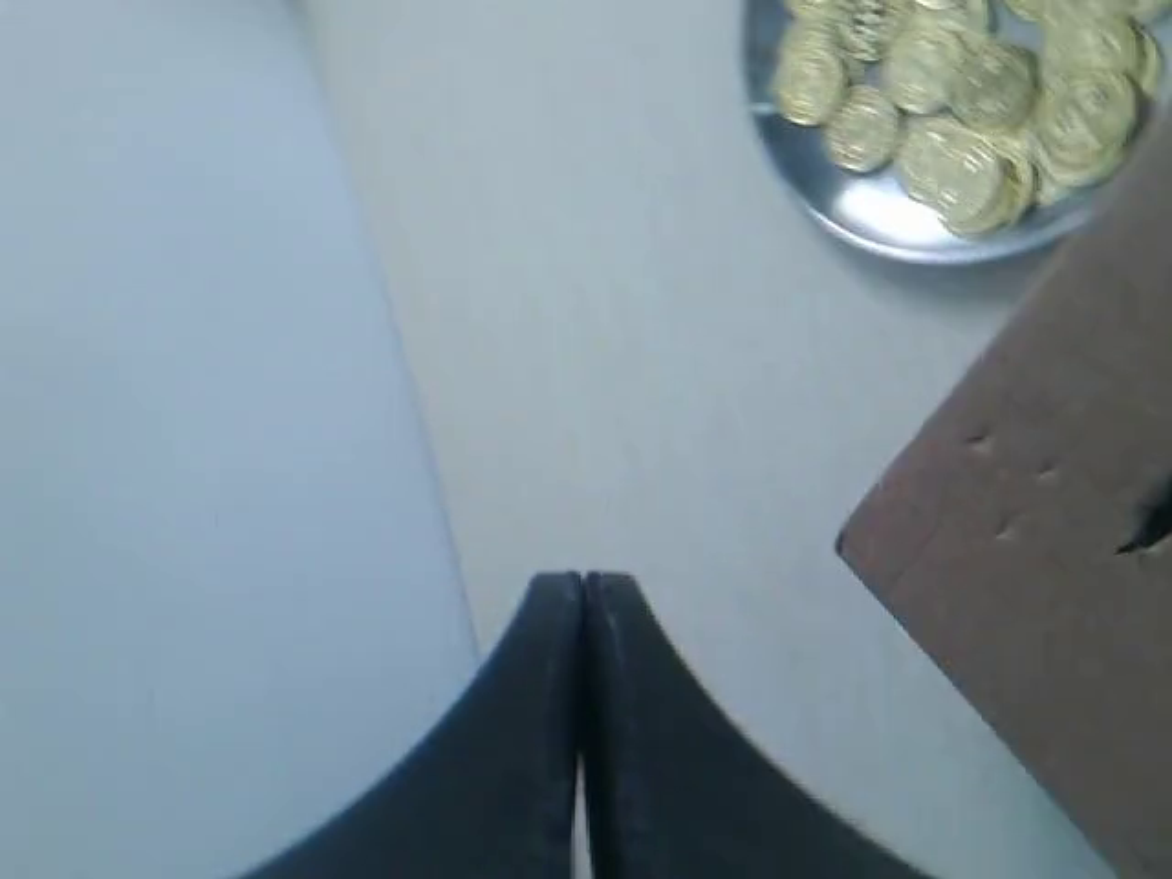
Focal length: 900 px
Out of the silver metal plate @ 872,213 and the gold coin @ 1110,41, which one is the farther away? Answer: silver metal plate
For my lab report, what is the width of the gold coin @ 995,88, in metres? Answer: 0.030
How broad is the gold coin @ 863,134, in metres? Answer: 0.032
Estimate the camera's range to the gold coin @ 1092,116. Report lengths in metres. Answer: 0.324
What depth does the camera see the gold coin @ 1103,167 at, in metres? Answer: 0.322
